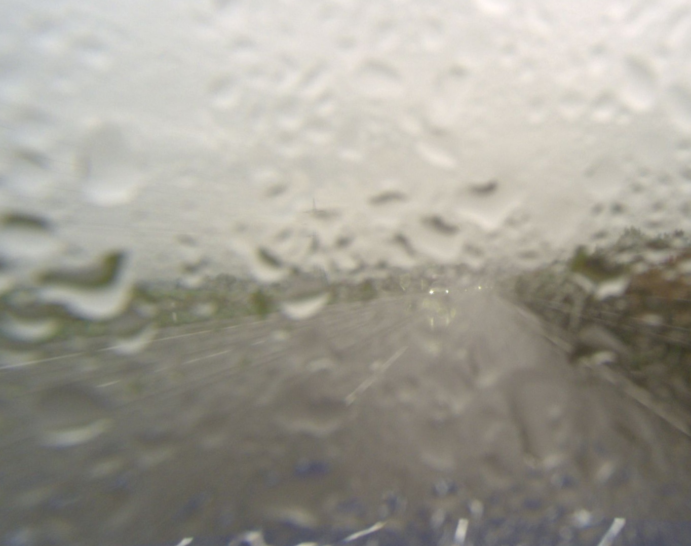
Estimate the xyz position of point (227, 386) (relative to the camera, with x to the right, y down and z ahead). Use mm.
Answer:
(-1878, 1957, 8628)

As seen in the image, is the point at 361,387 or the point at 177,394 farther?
the point at 177,394

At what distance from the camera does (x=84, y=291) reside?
28.3 meters

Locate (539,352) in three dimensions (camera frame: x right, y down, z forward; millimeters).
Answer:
(4390, 1802, 9667)

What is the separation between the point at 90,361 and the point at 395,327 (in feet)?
30.1

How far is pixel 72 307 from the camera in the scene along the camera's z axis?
80.2 feet

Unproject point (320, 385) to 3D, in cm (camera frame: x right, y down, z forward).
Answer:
(-32, 192, 811)

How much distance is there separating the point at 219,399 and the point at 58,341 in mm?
13098

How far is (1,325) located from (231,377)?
1459 cm

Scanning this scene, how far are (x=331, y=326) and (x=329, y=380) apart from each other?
10.9 meters

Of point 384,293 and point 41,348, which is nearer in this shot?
point 41,348

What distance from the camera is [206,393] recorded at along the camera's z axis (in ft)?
27.0

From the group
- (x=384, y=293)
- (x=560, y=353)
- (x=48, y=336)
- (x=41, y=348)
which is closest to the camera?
(x=560, y=353)

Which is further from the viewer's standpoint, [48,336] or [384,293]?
[384,293]

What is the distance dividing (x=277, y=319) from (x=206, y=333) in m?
6.32

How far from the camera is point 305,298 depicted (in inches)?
1897

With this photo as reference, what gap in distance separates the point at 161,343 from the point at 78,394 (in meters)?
8.07

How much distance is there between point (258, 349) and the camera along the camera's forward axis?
1321cm

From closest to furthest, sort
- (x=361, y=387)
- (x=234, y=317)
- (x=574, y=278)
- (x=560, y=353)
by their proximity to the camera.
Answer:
(x=361, y=387) → (x=560, y=353) → (x=574, y=278) → (x=234, y=317)

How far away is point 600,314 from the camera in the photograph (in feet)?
36.6

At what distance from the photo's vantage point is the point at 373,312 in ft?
92.0

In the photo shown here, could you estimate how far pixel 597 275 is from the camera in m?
11.2

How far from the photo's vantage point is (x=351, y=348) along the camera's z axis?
12254 millimetres
